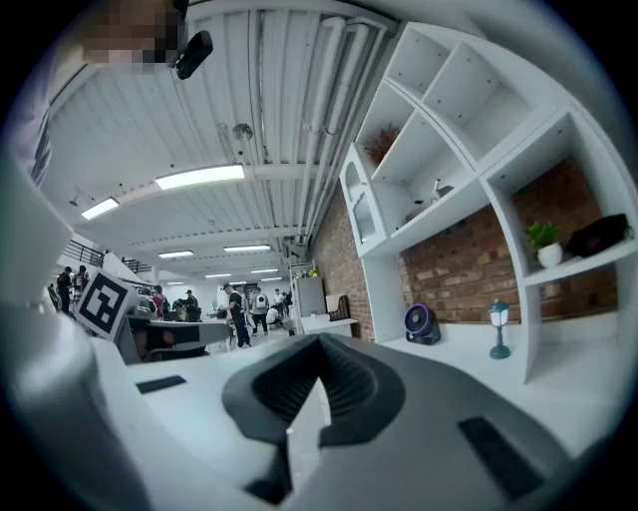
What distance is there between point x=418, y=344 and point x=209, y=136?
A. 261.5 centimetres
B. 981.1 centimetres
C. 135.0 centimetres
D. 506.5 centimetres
A

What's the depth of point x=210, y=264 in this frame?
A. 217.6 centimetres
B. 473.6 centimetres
B

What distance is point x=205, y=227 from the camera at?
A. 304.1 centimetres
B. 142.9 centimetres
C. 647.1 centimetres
A

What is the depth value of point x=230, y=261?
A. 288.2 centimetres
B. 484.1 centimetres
B

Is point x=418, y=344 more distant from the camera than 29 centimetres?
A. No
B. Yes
B

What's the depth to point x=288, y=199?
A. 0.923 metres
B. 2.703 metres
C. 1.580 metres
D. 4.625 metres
B

